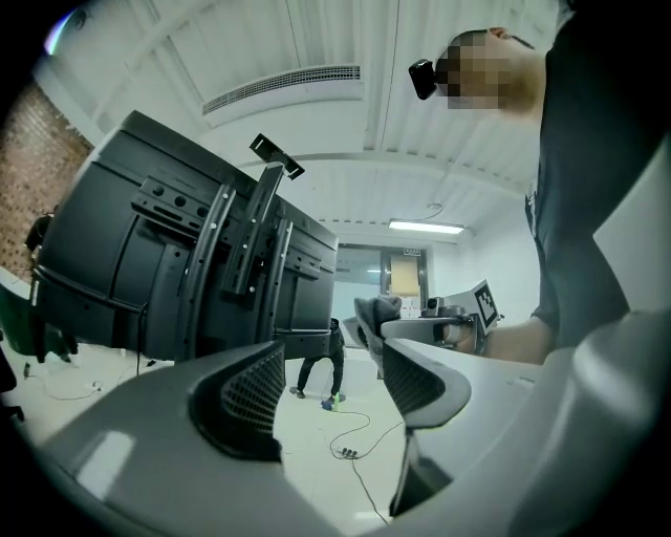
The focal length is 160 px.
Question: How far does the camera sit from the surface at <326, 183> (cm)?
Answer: The depth is 214.8 centimetres.

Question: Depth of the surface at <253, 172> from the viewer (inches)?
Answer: It's about 70.3 inches away.

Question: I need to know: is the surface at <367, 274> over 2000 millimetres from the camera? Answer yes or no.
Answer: yes

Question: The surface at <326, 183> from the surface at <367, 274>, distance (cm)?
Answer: Close to 196.5 centimetres.

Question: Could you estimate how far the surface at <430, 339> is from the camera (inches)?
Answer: Its depth is about 6.0 inches.

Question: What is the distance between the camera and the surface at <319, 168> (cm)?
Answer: Approximately 189.0 centimetres.

